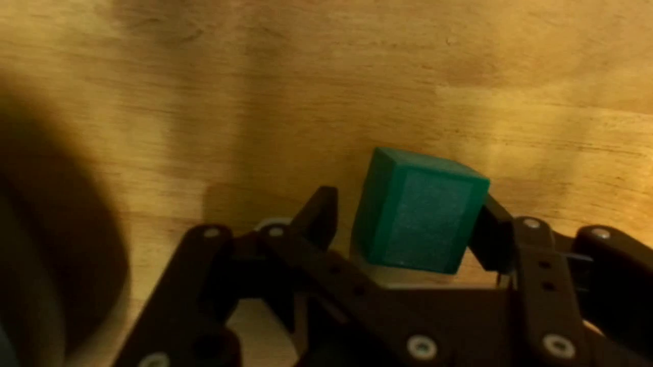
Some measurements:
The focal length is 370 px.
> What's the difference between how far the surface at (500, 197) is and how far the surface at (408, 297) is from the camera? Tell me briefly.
I'd say 83 mm.
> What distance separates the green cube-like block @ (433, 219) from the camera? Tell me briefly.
That's 139 mm.
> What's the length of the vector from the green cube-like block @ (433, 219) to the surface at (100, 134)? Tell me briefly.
About 137 mm.
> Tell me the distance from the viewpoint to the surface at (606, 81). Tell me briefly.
Roughly 164 mm from the viewpoint.
